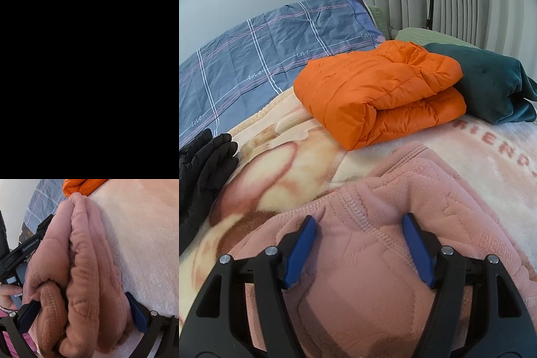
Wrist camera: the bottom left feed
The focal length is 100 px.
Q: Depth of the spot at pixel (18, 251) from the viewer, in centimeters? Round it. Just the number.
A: 11
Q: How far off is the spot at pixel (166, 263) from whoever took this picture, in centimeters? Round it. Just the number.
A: 7
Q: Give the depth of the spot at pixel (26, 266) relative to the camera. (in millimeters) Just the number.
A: 155
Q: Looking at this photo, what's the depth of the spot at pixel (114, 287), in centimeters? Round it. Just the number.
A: 9
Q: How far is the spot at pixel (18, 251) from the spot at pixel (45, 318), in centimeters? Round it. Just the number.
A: 11
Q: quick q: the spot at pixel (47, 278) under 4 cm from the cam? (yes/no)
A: no
